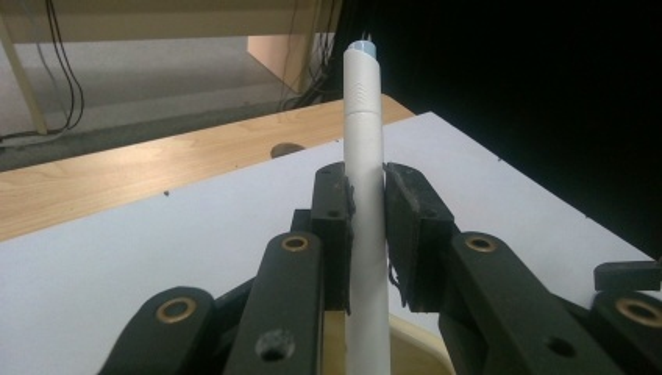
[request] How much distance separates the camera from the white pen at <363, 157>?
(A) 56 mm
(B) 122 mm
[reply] B
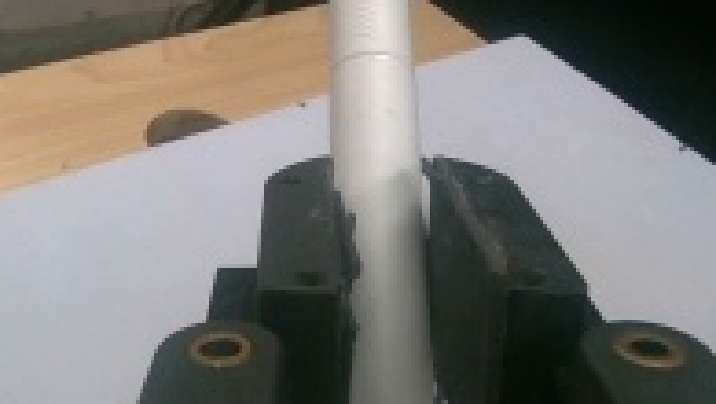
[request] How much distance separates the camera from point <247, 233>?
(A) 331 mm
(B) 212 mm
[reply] A
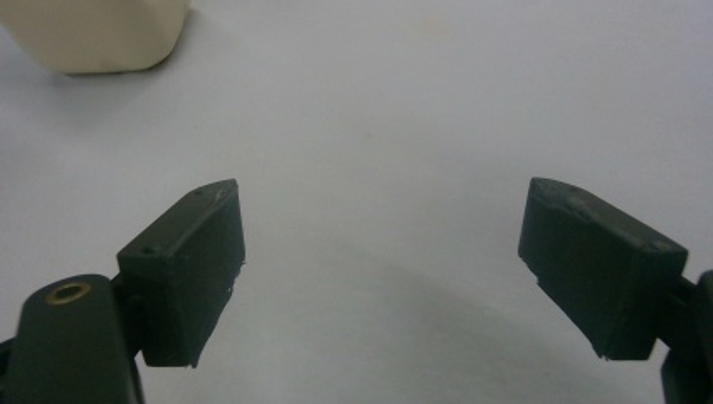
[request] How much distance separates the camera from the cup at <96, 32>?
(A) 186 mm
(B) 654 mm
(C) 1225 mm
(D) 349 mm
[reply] A
